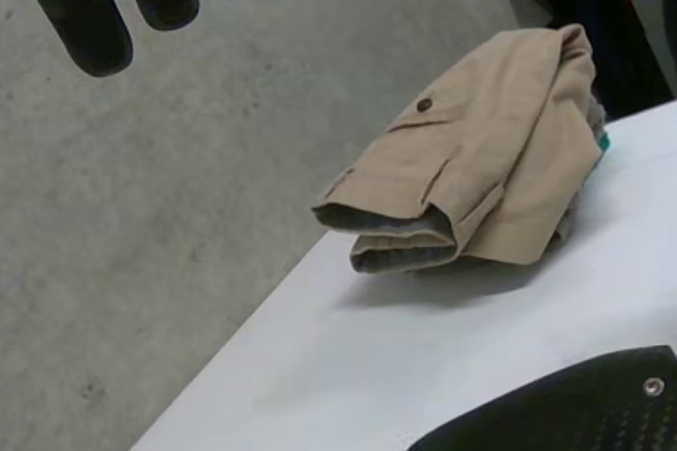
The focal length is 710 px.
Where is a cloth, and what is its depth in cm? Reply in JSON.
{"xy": [477, 174], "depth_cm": 54.2}
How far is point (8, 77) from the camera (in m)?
0.742
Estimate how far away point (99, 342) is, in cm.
74.5
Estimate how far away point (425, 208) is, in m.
0.570
